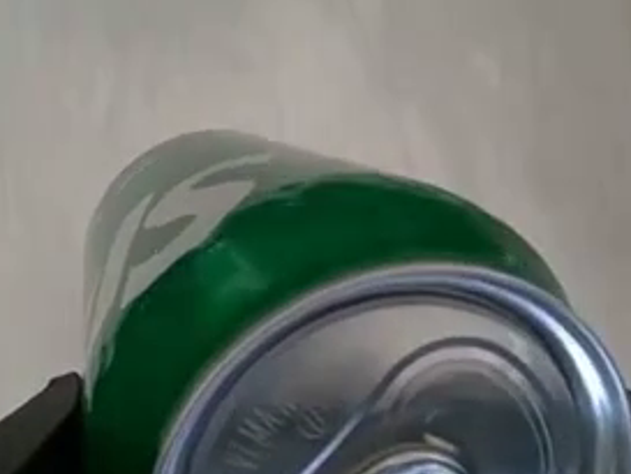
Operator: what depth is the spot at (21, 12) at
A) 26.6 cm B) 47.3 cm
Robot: A
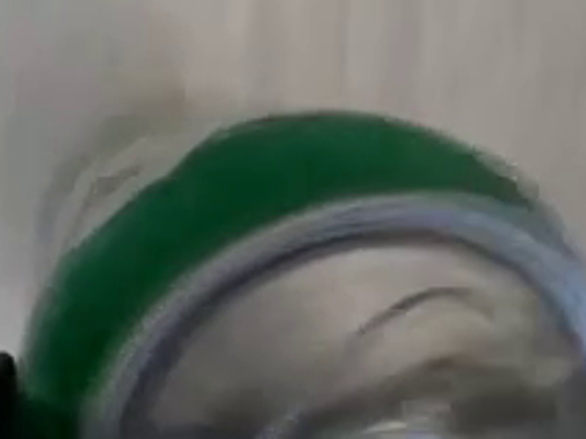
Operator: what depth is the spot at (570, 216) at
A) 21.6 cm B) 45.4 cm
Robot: A
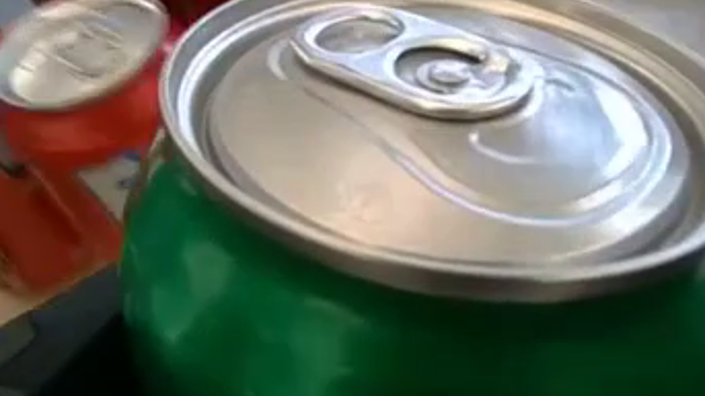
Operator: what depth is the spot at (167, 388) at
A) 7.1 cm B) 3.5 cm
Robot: A
